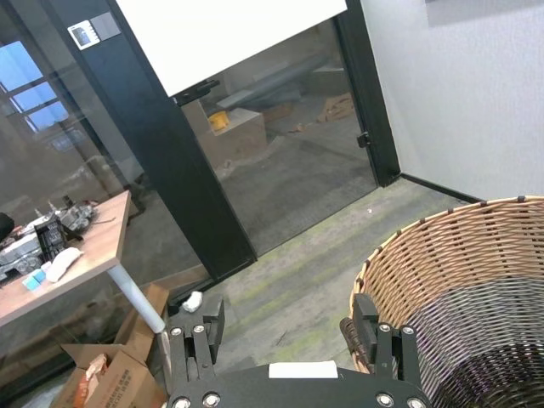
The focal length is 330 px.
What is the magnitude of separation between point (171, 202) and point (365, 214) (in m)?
1.078

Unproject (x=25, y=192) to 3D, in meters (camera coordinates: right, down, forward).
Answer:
(-1.083, -0.066, 1.472)

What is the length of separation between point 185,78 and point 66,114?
1.730 feet

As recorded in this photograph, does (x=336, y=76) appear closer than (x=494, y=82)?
No

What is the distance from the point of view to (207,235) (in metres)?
1.790

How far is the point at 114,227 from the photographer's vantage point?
46.52 inches

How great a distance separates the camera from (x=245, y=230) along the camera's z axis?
189.5cm

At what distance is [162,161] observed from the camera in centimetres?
158.5

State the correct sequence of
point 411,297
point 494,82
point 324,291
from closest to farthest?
point 411,297 < point 494,82 < point 324,291

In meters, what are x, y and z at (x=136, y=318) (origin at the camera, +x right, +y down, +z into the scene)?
(-0.641, 0.540, 1.615)

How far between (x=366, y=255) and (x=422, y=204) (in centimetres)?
46.4

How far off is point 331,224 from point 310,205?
0.545ft

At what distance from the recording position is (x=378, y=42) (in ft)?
5.476

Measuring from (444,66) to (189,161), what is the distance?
121.0cm

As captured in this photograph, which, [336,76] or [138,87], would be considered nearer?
[138,87]

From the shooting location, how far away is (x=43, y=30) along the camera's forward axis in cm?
128.7

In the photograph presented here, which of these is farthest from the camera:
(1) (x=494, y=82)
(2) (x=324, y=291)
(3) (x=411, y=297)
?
(2) (x=324, y=291)

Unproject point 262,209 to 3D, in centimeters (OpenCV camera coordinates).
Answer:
(-3.3, 1.2, 189.1)

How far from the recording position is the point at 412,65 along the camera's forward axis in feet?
5.088

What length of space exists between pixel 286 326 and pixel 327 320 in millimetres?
187

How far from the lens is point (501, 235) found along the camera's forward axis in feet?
1.412

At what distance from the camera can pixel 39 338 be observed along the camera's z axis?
71.14 inches

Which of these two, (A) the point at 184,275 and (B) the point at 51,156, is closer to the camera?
(B) the point at 51,156
